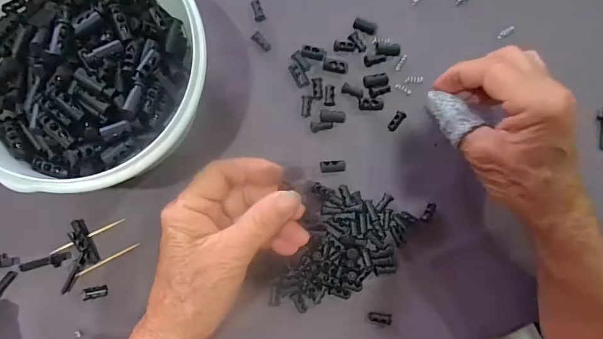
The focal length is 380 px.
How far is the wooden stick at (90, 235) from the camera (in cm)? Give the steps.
Edges: (49, 253), (125, 218)
True size ≈ 6.5 cm
Size in pixels = √((125 - 49)² + (253 - 218)²) = 84 px
Distance from the camera = focal length × true size / size in pixels = 380 × 6.5 / 84 = 29.4 cm
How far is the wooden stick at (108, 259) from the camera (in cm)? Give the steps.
Edges: (76, 276), (139, 243)
True size ≈ 5.4 cm
Size in pixels = √((139 - 76)² + (276 - 243)²) = 71 px
Distance from the camera = focal length × true size / size in pixels = 380 × 5.4 / 71 = 28.9 cm
